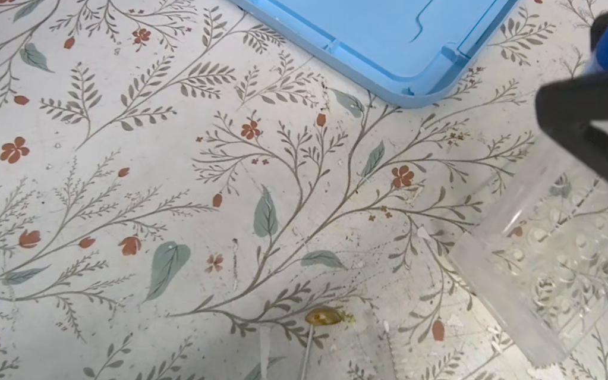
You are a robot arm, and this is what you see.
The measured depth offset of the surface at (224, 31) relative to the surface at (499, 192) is 7.7 cm.
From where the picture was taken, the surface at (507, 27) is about 30.3 cm away.
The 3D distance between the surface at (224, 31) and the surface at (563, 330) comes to 30.1 cm.
